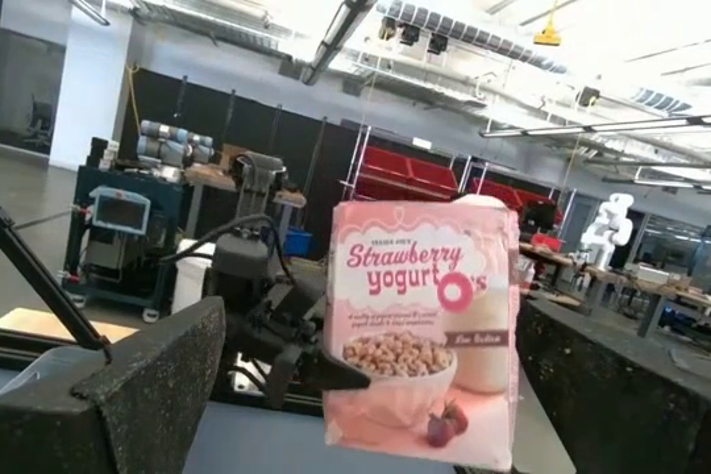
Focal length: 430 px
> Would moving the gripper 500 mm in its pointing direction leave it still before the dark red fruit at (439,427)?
No
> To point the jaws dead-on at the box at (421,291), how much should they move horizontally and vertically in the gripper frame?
Right: 83 mm; down: 139 mm
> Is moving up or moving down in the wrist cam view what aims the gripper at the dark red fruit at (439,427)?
Down
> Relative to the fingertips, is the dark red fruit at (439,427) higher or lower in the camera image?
Lower
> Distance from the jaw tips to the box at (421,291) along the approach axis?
Approximately 277 mm
